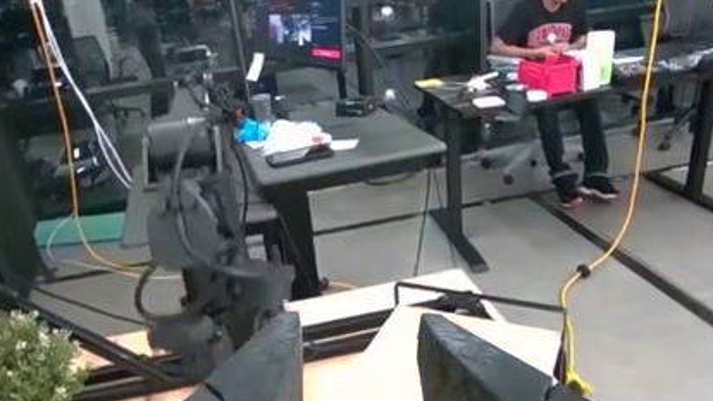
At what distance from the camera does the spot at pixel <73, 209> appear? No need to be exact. 371 cm
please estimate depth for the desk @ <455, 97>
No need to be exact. 274 cm
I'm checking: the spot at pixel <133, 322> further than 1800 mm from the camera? Yes
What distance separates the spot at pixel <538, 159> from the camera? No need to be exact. 398 cm
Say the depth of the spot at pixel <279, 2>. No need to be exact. 149 cm
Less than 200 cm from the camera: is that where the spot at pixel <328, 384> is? Yes
